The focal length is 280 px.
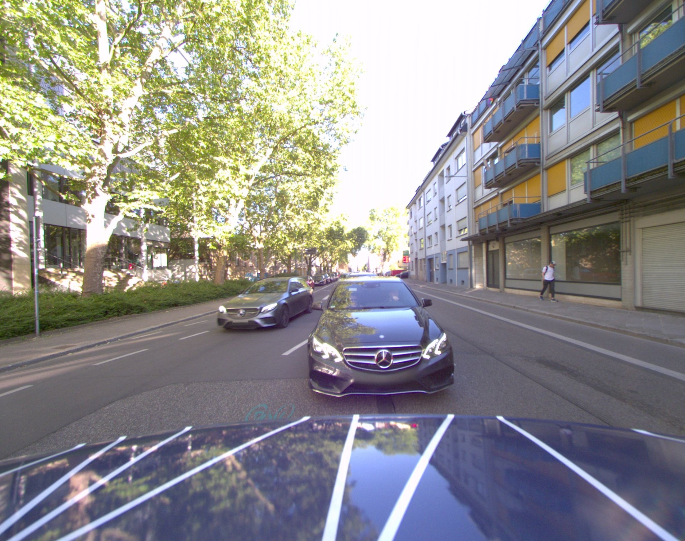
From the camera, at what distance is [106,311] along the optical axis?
10.0 meters

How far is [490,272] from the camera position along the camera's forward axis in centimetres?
1824

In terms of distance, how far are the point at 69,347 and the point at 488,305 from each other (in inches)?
586

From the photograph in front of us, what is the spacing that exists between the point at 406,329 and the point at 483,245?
17.8 m

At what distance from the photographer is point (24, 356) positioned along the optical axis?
6725 millimetres

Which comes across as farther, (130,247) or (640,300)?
(130,247)

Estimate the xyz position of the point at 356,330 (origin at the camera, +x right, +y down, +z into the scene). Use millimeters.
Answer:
(204, 805, 3730)

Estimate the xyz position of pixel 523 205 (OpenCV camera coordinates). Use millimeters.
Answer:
(9602, -3418, 14318)

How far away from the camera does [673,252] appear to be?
7.32 meters

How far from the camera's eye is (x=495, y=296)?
15525 mm

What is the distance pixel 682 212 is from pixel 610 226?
7.09ft

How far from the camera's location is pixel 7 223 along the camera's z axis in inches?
563

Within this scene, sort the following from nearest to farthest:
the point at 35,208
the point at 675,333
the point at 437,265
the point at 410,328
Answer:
the point at 410,328 < the point at 675,333 < the point at 35,208 < the point at 437,265

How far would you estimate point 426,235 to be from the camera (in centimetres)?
3585

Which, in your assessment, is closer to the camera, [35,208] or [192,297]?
[192,297]

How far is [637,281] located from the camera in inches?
325

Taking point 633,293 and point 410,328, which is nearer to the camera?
point 410,328

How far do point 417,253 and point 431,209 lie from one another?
10.5 m

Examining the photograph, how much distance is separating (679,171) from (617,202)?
242cm

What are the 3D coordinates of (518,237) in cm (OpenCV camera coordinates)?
(974, -183, 1493)

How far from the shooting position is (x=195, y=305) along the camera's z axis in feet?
49.8

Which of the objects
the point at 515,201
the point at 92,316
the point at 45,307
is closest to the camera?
the point at 45,307

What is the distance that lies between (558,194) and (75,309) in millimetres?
18719
